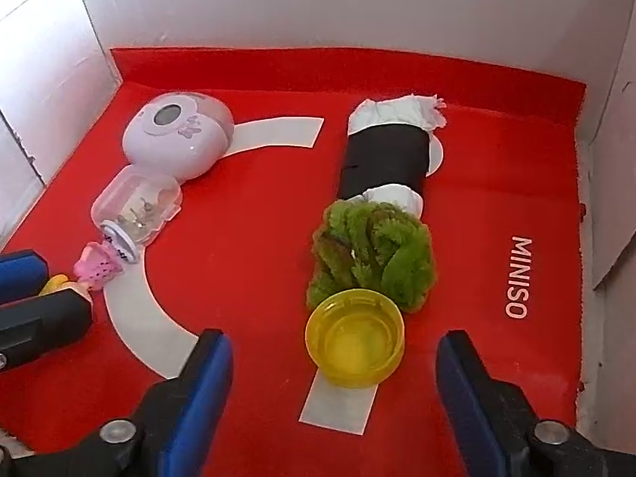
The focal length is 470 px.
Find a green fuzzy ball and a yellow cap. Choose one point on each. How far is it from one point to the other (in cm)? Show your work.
Green fuzzy ball: pixel (373, 254), depth ≈ 14.6 cm
Yellow cap: pixel (354, 337), depth ≈ 14.3 cm
Offset in the image plane ≈ 2.7 cm
Depth offset = 14.6 - 14.3 = 0.3 cm
Distance = √(offset in the image plane² + depth offset²) = √(2.7² + 0.3²) = 2.7 cm
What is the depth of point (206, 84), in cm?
24.1
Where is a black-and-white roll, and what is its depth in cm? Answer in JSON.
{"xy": [389, 152], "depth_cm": 17.6}
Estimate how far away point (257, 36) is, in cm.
21.6
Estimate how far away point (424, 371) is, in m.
0.14
